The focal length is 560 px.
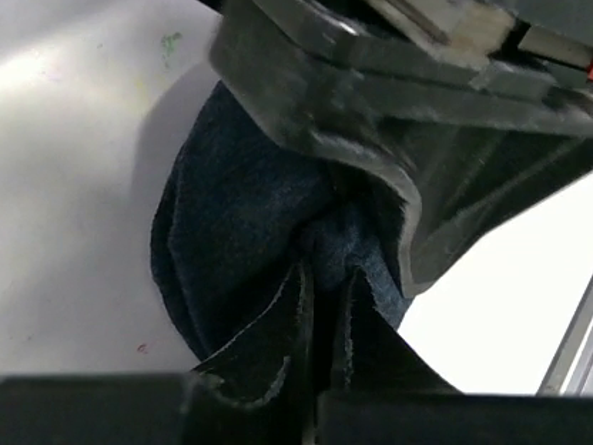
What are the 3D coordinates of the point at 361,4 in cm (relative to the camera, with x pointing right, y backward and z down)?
(0.7, -6.3, -2.5)

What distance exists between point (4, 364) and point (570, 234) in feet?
0.874

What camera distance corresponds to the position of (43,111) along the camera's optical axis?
0.131m

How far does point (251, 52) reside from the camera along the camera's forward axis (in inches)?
2.69

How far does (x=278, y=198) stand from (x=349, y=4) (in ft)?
0.256

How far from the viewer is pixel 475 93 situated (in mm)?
75

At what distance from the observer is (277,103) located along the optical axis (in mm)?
65

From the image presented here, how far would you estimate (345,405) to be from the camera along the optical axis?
0.033 m

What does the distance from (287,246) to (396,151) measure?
0.186 ft

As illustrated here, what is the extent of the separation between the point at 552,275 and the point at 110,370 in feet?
0.725

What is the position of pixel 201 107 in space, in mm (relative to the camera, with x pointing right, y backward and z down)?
(-25, -155, -31)

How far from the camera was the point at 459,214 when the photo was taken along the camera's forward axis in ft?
0.444

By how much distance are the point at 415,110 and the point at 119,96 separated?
3.67 inches

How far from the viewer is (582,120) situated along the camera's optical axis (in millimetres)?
100

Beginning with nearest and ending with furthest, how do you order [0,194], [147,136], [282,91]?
1. [282,91]
2. [0,194]
3. [147,136]

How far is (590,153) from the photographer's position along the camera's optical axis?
12.5 cm

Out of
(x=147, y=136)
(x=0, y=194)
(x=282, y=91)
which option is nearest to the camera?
(x=282, y=91)

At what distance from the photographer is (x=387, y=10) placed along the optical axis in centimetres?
5.9

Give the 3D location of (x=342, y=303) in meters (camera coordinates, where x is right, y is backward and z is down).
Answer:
(0.010, -0.113, 0.016)

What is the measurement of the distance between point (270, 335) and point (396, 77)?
0.050 m

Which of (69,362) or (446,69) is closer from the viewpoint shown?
(446,69)

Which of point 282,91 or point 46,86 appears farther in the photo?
point 46,86
